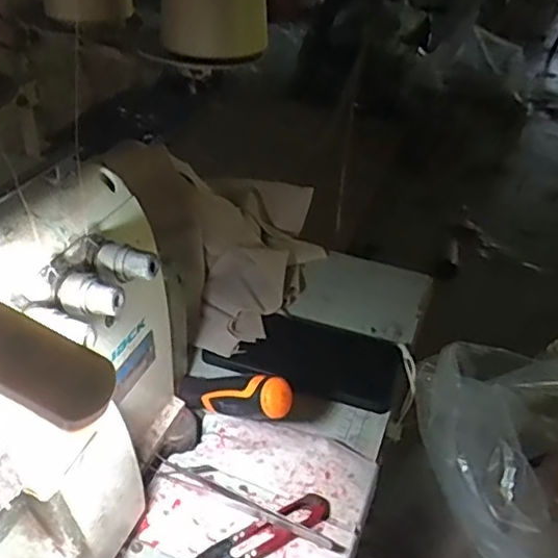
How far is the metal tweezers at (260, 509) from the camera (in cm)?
43.4
